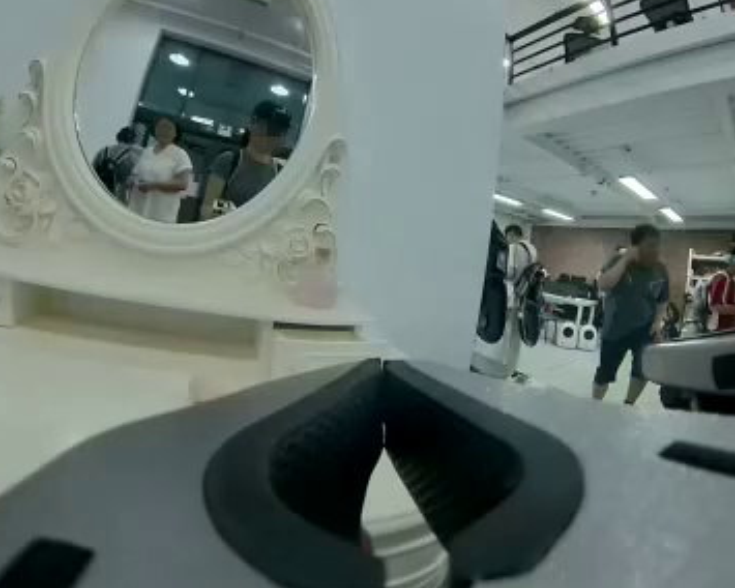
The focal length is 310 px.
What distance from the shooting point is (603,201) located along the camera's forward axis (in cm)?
406.7

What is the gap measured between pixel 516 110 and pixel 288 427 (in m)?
3.603

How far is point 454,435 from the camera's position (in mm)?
83

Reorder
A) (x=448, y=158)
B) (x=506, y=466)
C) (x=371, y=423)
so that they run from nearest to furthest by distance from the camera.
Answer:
(x=506, y=466)
(x=371, y=423)
(x=448, y=158)

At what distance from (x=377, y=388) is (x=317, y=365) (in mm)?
325

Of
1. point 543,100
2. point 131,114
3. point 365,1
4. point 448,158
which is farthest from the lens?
point 543,100

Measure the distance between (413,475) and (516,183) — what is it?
15.796ft

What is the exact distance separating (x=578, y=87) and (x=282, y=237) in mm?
3135

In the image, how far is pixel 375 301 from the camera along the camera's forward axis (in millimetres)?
727

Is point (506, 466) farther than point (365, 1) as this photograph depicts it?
No

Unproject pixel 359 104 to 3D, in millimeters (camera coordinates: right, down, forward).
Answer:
(-20, -407, 593)

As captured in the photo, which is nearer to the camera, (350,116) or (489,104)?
(350,116)

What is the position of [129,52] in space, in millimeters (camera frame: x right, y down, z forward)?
(-457, -416, 384)

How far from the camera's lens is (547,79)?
2.282 metres

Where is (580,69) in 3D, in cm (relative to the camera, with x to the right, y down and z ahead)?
(197.7, -191.9, 199.9)

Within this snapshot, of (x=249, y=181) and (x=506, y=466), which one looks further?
(x=249, y=181)

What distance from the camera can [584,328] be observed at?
4407 mm

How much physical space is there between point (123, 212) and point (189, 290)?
0.175 meters

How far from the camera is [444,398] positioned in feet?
0.297

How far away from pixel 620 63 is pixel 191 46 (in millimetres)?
3131

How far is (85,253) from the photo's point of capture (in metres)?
0.424

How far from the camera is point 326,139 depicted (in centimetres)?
54.4

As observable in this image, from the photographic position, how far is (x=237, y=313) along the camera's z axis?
0.448 metres
